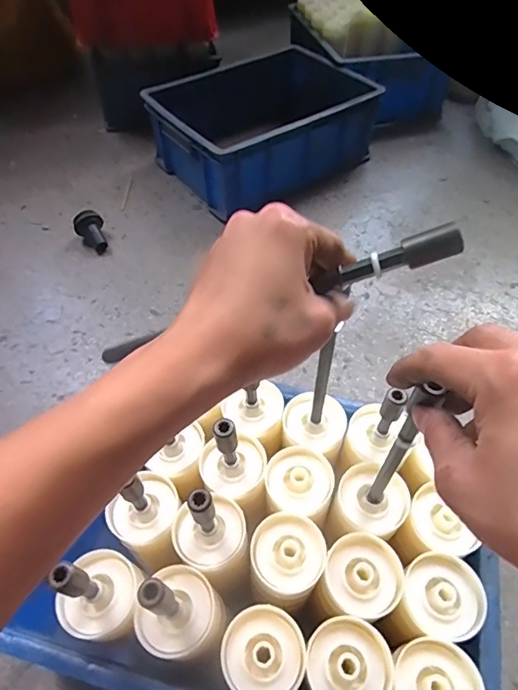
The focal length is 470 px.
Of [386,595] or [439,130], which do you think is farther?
[439,130]

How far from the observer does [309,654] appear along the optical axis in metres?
0.336

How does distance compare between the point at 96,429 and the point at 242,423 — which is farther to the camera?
the point at 242,423

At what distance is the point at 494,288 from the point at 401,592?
0.595 meters

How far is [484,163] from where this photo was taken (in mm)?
1020

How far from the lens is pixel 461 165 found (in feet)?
3.331

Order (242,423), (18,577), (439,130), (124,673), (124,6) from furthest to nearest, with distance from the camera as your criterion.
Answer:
1. (439,130)
2. (124,6)
3. (242,423)
4. (124,673)
5. (18,577)

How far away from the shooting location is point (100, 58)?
3.407 ft

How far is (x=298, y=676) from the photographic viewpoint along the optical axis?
329 mm

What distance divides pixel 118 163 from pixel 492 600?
1.055 metres

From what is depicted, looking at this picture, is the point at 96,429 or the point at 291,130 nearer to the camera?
the point at 96,429

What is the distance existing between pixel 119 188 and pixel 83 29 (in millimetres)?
368

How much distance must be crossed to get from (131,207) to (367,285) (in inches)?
19.64

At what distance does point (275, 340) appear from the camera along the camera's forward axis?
0.223 meters

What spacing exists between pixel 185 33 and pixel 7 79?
1.474ft

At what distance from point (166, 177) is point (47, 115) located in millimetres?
425

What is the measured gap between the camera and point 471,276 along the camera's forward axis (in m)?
0.811

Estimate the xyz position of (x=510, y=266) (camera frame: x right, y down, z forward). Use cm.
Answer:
(44.3, -13.9, 82.6)

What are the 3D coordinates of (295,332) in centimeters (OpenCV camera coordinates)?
(1.8, -0.6, 22.9)

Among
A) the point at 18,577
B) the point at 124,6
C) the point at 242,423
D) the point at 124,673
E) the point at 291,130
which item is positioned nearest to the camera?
the point at 18,577

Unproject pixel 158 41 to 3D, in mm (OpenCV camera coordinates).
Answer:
(-232, -706, 1091)

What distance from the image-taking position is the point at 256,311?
22.1 cm

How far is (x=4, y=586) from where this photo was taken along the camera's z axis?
17.7 cm
